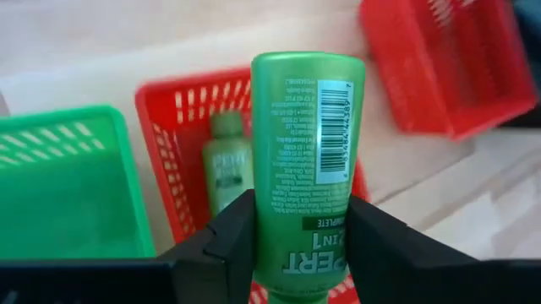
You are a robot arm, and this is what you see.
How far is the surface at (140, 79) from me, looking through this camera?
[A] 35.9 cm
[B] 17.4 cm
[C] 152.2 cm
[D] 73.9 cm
B
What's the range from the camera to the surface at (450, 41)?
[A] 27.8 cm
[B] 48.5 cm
A
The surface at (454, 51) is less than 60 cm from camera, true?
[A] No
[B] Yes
B
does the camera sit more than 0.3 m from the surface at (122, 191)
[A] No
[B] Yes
A
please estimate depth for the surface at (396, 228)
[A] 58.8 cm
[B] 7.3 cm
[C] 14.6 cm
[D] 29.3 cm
B
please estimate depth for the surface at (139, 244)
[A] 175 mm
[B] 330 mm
A
